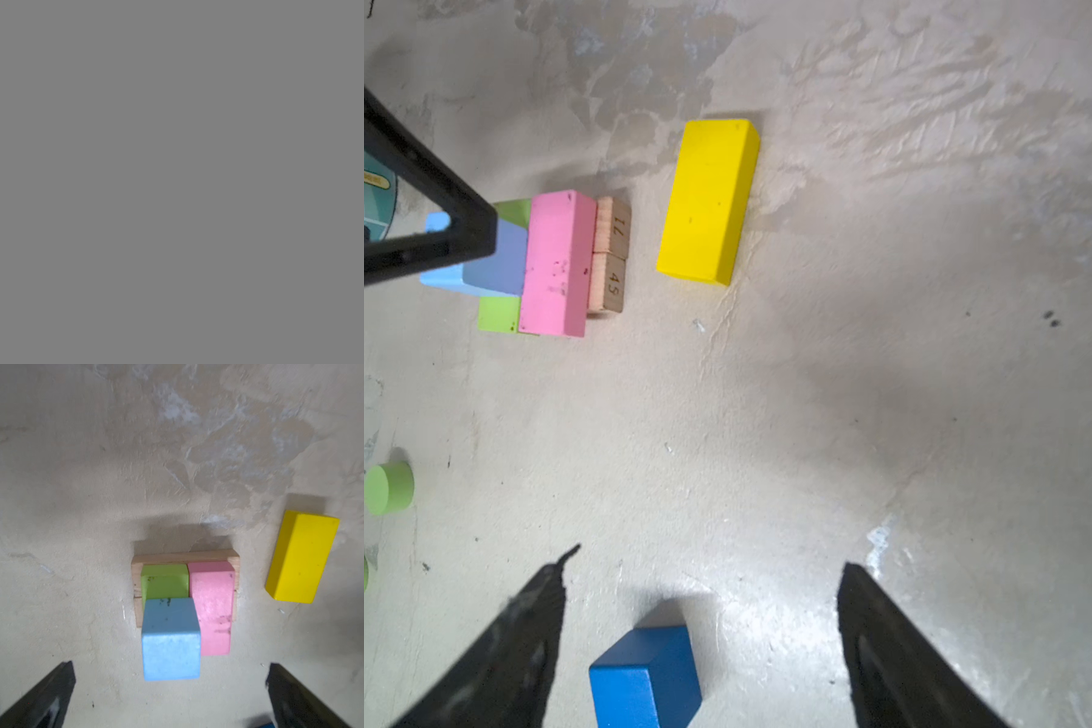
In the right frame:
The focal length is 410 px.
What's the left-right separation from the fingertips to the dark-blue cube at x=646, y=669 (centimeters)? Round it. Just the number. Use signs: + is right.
-2
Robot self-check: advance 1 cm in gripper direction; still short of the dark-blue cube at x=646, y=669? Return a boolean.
true
